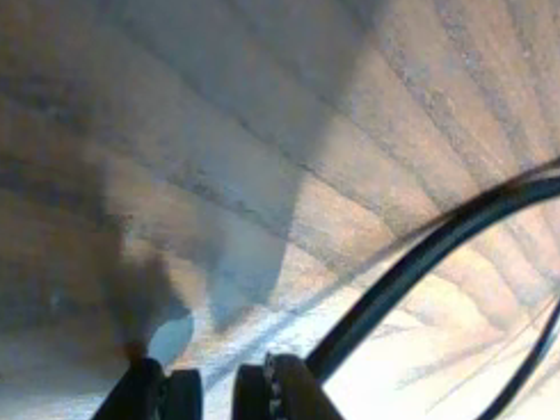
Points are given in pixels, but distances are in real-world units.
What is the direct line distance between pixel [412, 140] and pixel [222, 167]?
34 millimetres.
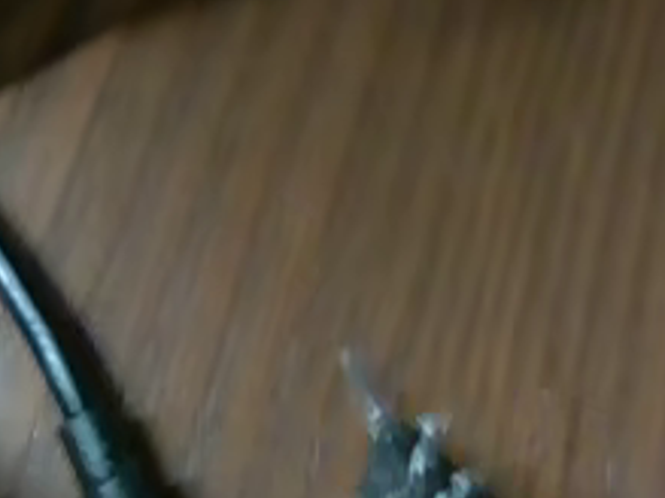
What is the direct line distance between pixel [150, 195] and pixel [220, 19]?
24 millimetres.
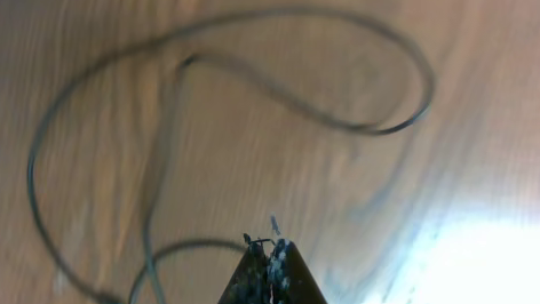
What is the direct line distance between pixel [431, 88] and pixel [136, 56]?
267 millimetres.
